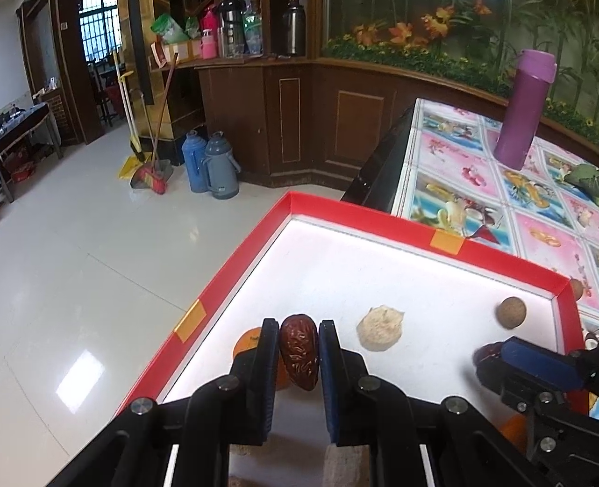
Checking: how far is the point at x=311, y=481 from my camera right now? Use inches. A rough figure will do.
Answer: 4 inches.
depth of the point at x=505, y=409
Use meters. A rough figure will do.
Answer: 0.12 meters.
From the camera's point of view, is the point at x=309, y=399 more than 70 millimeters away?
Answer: Yes.
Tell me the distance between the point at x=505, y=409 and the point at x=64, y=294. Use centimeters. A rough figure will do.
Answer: 161 centimeters.
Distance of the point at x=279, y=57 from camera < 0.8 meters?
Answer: No.
